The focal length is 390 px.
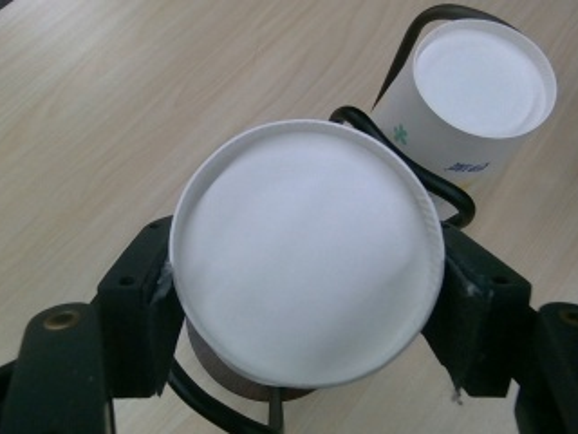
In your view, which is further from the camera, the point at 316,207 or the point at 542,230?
the point at 542,230

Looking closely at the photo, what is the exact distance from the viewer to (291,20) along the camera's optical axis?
32.9cm

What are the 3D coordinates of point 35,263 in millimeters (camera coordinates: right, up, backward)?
(-171, -31, -249)

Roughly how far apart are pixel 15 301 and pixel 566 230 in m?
0.38

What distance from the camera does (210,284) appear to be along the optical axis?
0.08 metres

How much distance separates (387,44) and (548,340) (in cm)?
31.2

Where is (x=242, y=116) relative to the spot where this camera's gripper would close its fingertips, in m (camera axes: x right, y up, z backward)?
(-0.037, 0.083, -0.183)

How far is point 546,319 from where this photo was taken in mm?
68

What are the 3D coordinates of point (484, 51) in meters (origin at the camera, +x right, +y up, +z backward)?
(0.076, 0.065, -0.159)

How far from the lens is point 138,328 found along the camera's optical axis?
0.07 metres

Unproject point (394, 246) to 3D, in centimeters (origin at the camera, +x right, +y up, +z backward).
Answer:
(2.2, -0.6, -8.4)

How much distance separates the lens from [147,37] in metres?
0.31

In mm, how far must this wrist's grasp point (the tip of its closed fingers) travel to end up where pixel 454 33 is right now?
113

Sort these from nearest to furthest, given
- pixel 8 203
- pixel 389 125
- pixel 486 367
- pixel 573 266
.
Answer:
pixel 486 367 < pixel 389 125 < pixel 8 203 < pixel 573 266

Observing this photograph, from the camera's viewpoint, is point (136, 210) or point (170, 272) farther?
point (136, 210)

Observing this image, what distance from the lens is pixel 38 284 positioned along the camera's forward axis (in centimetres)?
24.4

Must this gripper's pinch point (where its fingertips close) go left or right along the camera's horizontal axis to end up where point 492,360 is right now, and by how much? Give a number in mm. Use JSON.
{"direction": "right", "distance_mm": 36}

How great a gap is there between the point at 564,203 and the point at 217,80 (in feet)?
0.90

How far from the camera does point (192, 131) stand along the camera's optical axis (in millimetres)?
289

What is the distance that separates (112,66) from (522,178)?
326 mm

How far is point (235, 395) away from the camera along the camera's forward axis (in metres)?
0.23

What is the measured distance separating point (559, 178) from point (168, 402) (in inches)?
12.35

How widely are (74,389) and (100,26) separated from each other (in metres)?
0.34

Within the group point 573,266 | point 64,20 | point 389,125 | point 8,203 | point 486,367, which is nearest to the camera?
point 486,367

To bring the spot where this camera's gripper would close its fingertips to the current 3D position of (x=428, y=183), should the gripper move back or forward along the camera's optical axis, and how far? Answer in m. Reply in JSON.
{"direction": "forward", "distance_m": 0.033}

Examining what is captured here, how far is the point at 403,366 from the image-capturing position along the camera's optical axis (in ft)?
0.82

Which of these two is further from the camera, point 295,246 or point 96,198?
point 96,198
